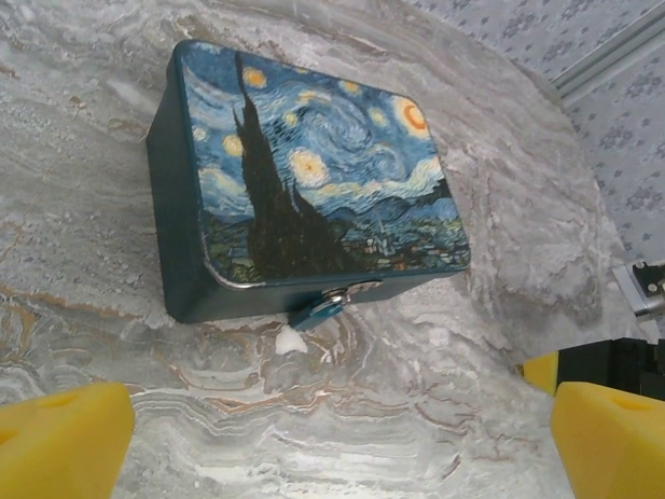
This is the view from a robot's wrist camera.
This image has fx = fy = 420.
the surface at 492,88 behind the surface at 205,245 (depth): 0.40 meters.
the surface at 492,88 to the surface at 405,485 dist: 0.51 meters.
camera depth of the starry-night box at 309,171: 0.22 meters.
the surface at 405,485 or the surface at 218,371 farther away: The surface at 405,485.
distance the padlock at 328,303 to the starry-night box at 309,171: 0.07 meters.
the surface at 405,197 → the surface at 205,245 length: 0.13 meters.
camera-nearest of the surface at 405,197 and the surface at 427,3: The surface at 405,197.
